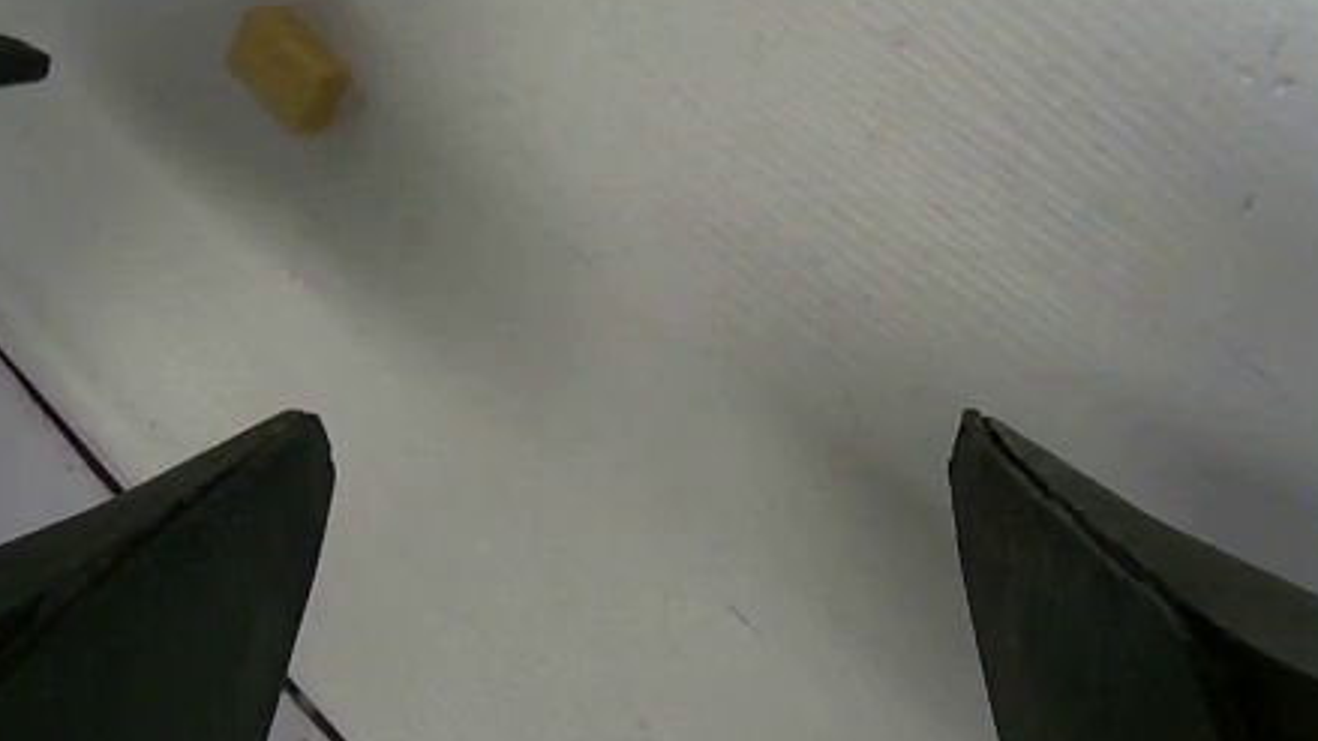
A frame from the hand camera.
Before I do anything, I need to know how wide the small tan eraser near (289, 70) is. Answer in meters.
0.025 m
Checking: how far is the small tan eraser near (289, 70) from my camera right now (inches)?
12.9 in
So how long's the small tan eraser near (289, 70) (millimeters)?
37 mm
